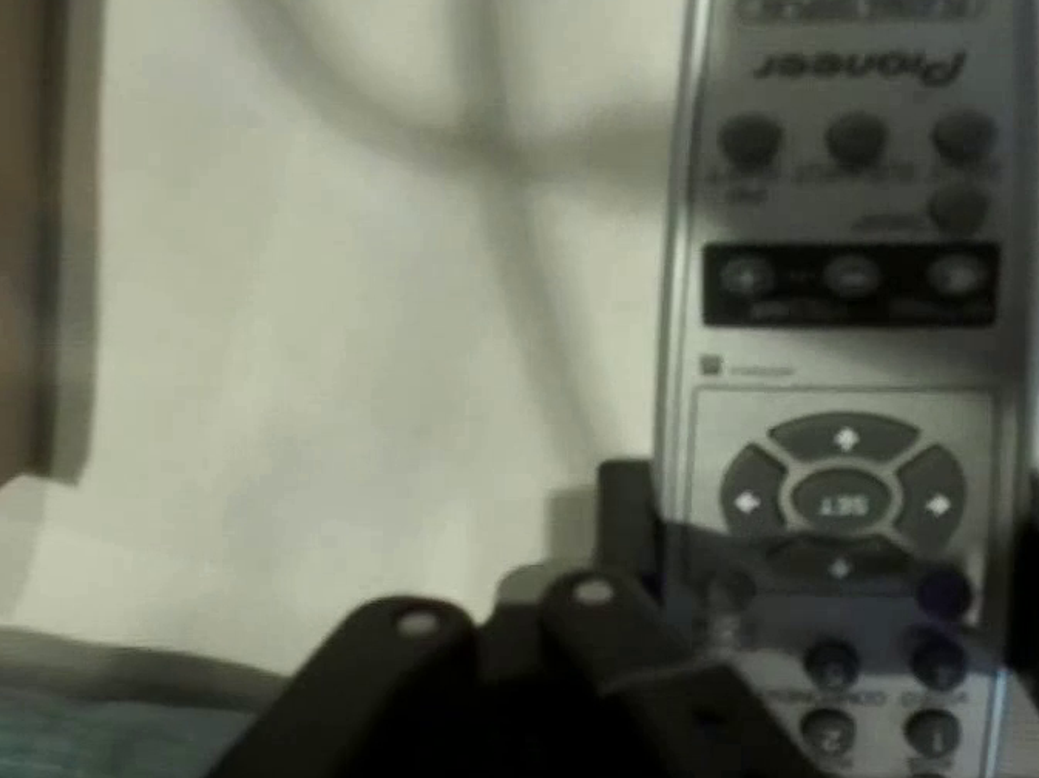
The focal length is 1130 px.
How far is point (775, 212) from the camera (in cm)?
13.3
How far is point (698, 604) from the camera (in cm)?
14.4
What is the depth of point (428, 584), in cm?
17.0
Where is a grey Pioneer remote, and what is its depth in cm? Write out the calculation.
Pixel: (843, 432)
Edge pixels: (664, 314), (1028, 322)
Apparent size = √((1028 - 664)² + (322 - 314)²) = 364 px
True size ≈ 4.3 cm
Depth = focal length · true size / apparent size = 1130 · 4.3 / 364 = 13.3 cm
